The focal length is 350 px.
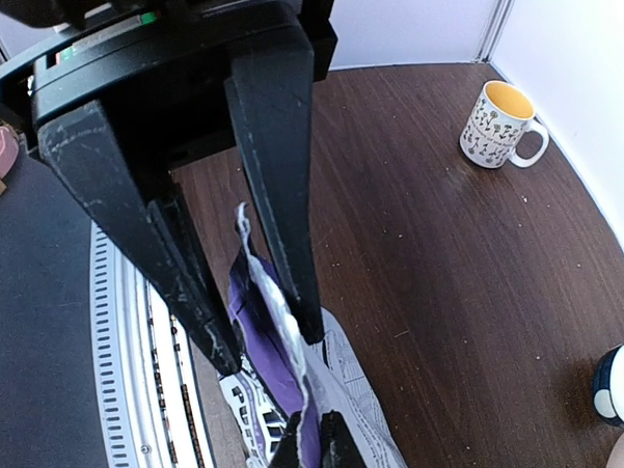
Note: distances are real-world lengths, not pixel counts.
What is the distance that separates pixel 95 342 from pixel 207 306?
384 millimetres

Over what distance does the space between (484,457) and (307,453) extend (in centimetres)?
37.9

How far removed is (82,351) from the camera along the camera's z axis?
358 mm

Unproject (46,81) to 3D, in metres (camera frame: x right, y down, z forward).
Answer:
(-0.067, -0.039, 0.065)

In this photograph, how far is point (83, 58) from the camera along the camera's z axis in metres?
0.067

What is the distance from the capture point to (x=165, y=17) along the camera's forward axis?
0.229ft

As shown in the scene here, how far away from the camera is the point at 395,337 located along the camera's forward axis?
38.9cm

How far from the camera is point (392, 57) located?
69.3 centimetres

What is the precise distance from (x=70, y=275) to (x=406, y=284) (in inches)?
17.74

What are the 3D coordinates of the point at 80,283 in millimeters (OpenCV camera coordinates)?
(-312, 66, 401)

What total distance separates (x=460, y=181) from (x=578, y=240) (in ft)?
0.764

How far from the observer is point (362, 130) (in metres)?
0.548

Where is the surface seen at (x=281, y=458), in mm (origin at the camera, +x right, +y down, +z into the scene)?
(-7, 49, 67)

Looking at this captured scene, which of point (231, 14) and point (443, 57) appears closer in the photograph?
point (231, 14)

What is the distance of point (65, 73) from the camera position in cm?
6.6

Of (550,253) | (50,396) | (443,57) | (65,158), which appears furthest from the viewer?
(443,57)

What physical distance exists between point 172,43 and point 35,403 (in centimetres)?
48.2

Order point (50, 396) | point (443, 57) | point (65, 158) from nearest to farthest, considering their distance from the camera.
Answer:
1. point (65, 158)
2. point (50, 396)
3. point (443, 57)

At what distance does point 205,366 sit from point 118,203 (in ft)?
1.122

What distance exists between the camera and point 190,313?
0.270 feet

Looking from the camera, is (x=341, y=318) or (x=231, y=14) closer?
(x=231, y=14)

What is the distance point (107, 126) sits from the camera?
67mm
